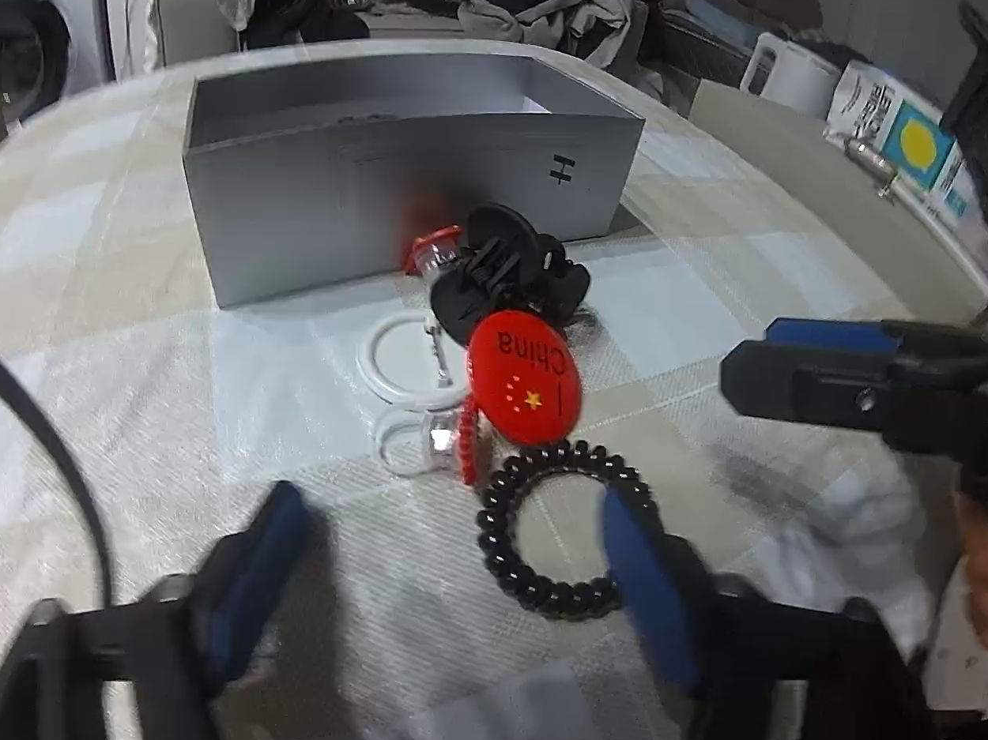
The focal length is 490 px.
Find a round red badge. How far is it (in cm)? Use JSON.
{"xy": [524, 377], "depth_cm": 14.0}
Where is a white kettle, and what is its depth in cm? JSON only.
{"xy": [801, 78], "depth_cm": 61.9}
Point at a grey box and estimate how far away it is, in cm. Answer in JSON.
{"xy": [318, 170], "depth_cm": 14.4}
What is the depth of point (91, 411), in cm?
13.1
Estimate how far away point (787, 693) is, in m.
0.090
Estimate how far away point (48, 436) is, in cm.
12.1
